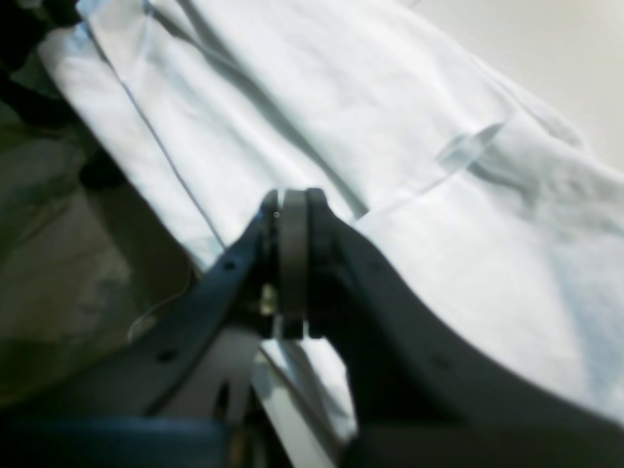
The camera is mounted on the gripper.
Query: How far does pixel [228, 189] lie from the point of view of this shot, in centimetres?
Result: Depth: 23.2 centimetres.
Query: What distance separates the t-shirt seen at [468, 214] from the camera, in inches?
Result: The t-shirt seen at [468, 214] sits about 7.7 inches away.
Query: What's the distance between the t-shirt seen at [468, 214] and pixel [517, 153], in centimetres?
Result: It comes to 4.3 centimetres.
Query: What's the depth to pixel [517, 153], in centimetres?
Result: Roughly 19.7 centimetres.
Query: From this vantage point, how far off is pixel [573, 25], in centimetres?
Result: 20.5 centimetres from the camera.
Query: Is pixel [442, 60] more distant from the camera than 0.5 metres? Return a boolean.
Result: False
